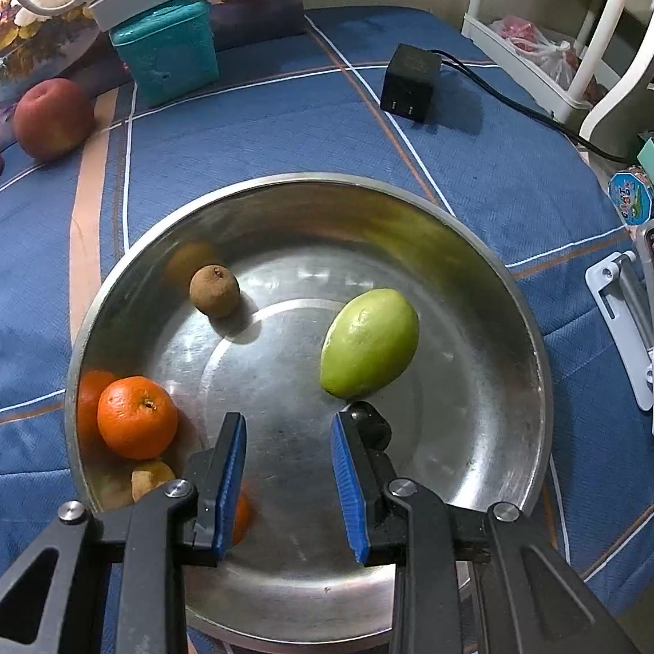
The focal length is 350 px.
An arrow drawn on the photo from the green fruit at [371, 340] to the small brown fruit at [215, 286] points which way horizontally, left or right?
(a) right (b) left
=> (b)
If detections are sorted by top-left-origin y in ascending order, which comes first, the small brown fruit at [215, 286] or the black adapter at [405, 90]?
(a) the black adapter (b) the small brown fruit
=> (a)
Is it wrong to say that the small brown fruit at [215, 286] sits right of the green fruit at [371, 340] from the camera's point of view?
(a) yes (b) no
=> (a)
